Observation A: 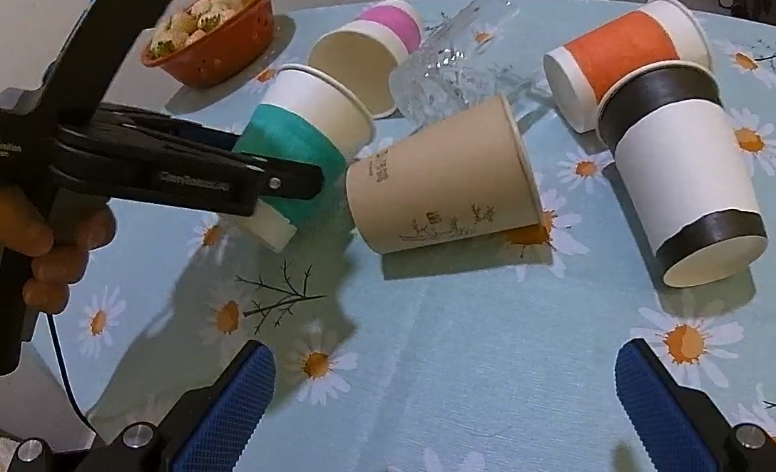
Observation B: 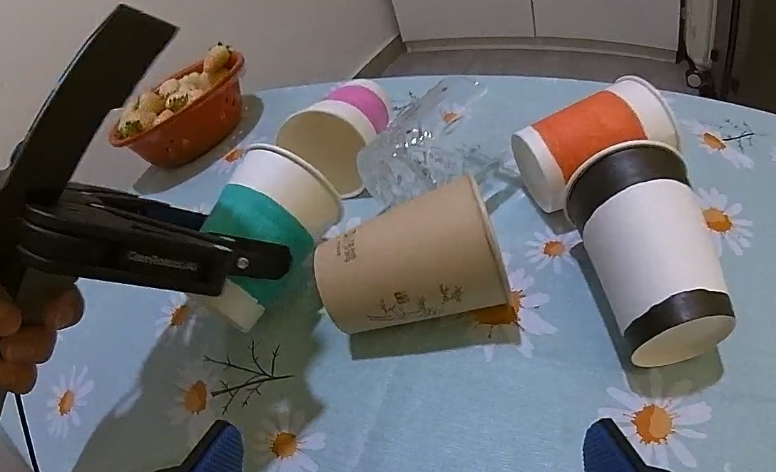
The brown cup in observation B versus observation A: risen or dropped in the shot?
Dropped.
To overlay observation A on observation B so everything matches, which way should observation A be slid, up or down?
Down.
